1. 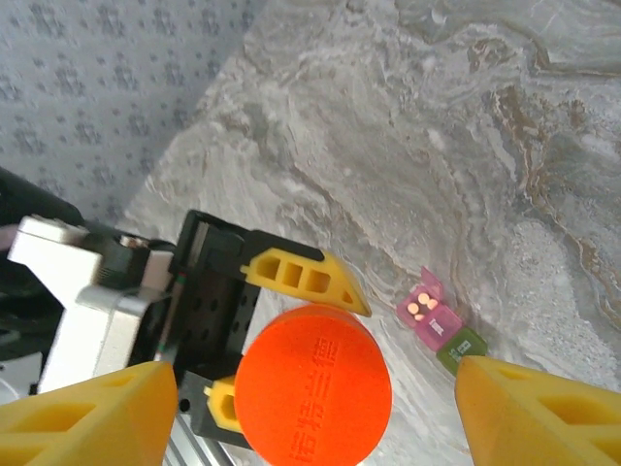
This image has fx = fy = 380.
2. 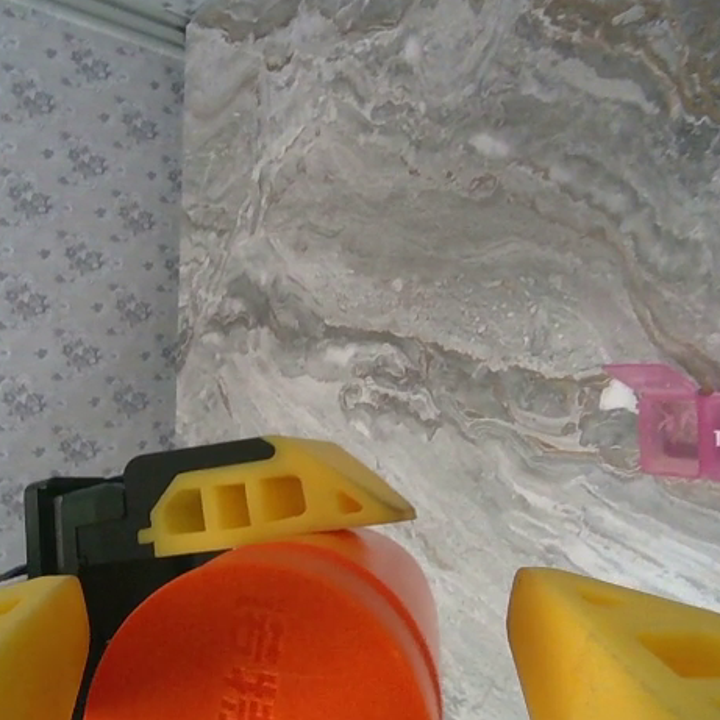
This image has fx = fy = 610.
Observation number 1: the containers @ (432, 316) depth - 37 cm
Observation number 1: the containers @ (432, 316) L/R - Right
